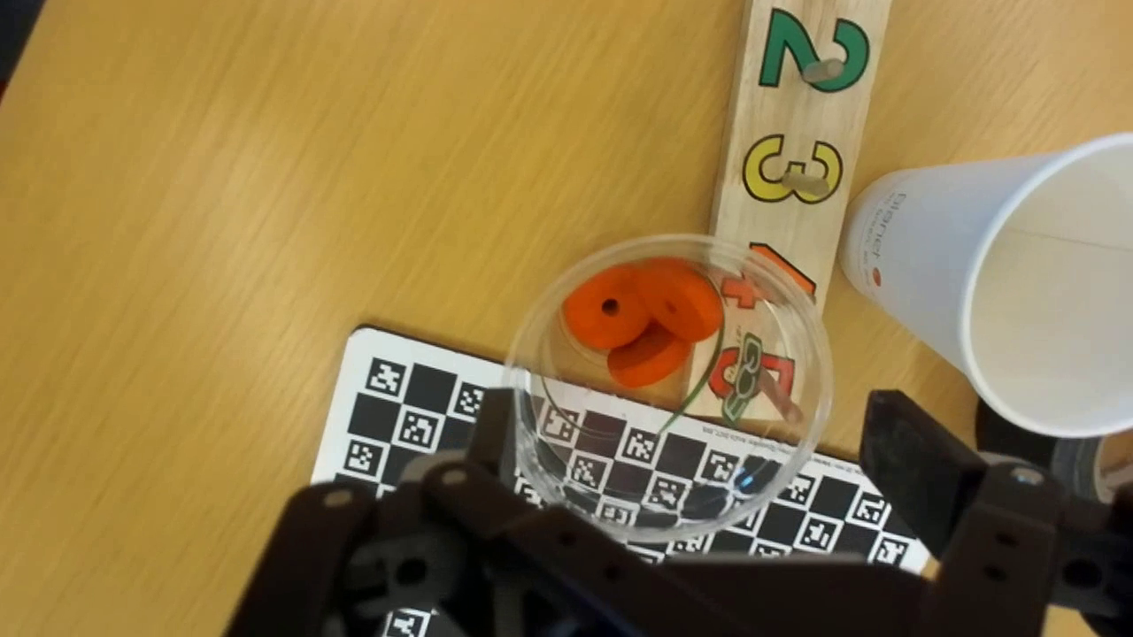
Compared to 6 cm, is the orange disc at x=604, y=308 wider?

nope

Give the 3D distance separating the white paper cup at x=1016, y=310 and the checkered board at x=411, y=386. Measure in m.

approx. 0.247 m

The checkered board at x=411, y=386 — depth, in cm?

approx. 28.5 cm

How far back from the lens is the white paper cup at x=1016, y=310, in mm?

approx. 252 mm

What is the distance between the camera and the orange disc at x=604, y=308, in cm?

approx. 26.9 cm

